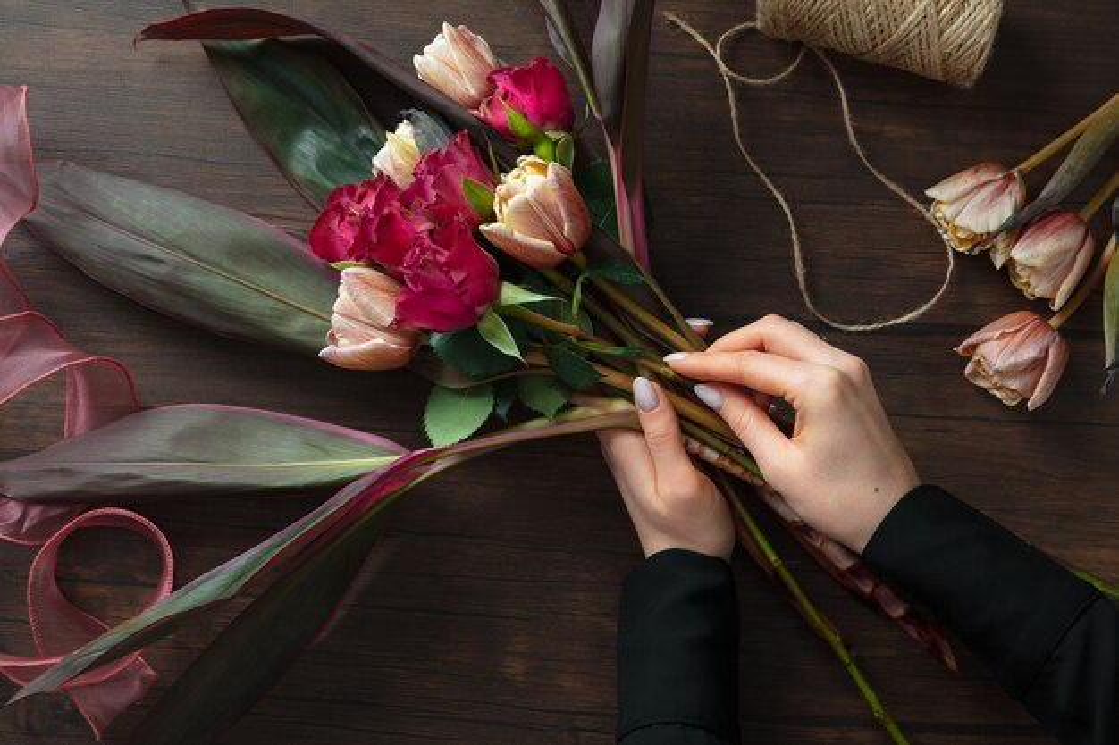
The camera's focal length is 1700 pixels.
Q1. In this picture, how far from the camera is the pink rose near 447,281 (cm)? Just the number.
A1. 104.9

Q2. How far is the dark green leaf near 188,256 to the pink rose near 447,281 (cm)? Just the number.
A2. 24.0

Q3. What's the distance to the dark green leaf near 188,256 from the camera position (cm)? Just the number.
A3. 119.2

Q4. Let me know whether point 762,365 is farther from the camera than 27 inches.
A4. Yes.

